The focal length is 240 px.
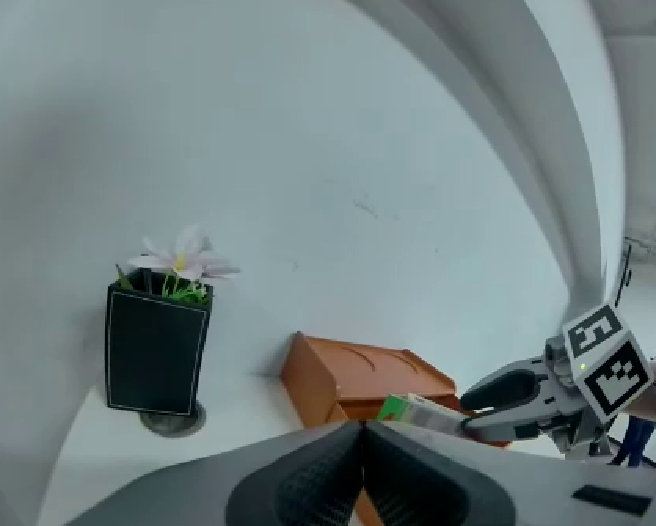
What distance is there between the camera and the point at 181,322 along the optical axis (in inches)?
8.48

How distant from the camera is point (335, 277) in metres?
0.397

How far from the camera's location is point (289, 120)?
0.324m

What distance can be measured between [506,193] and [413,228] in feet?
1.269

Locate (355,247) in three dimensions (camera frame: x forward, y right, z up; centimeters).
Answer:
(40.2, 4.6, 2.7)

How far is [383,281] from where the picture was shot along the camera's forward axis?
0.442 m

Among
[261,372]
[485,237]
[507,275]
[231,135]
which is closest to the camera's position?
[231,135]

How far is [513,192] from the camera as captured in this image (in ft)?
1.940

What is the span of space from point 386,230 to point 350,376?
260 mm

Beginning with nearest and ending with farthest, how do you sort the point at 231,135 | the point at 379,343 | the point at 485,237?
1. the point at 231,135
2. the point at 379,343
3. the point at 485,237

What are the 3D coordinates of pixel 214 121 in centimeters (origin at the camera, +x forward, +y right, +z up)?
(28.6, -14.8, 18.5)

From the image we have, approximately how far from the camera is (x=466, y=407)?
8.96 inches

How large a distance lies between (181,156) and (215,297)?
0.189 metres

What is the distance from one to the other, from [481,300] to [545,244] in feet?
1.734

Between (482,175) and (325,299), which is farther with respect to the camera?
(482,175)

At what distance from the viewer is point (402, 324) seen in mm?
483

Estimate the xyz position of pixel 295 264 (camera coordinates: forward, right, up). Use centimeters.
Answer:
(36.5, -4.9, -0.2)

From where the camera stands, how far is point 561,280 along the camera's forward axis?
982mm

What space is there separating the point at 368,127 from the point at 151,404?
0.480m

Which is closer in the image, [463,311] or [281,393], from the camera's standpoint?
[281,393]

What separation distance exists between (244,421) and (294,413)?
0.249 feet

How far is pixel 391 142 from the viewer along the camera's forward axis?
39.6cm

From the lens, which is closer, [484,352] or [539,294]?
[484,352]
